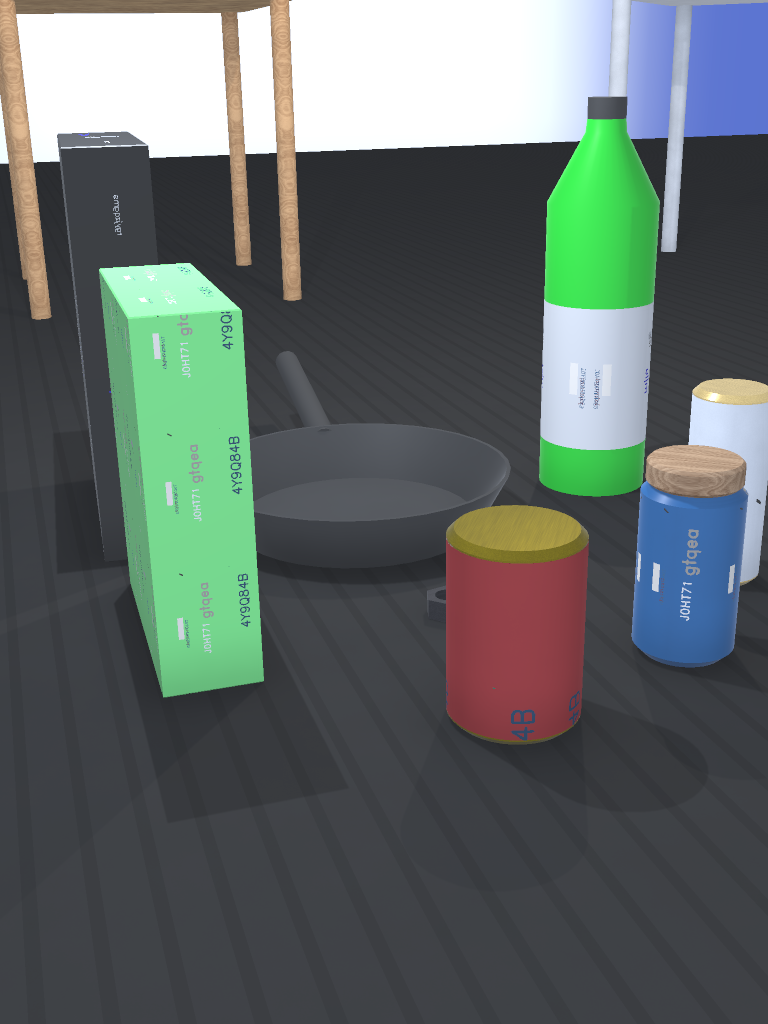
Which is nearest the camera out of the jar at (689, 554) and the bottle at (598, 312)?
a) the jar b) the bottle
a) the jar
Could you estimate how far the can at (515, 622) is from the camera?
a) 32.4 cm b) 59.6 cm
b) 59.6 cm
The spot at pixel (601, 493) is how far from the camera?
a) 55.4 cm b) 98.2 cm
b) 98.2 cm
